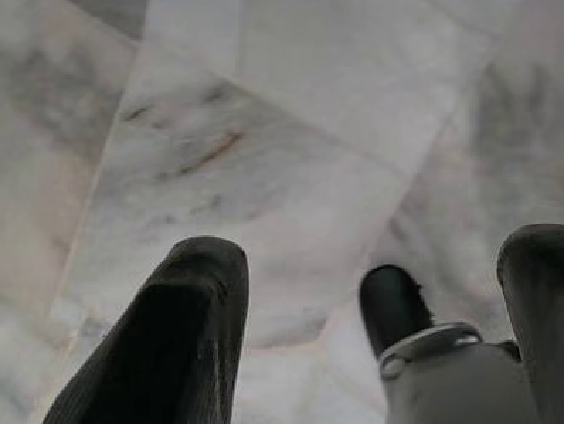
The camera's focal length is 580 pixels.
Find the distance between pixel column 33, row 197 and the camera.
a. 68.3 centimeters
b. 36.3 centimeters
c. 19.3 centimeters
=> a
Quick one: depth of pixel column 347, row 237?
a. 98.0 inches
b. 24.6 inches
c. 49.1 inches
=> b
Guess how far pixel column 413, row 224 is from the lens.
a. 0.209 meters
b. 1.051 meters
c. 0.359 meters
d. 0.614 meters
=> d
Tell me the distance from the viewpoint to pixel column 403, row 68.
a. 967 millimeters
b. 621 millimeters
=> b
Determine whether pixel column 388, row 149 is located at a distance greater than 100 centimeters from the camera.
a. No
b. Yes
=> a
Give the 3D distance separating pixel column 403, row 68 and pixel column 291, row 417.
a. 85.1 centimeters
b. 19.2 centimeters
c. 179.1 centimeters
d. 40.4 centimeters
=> d
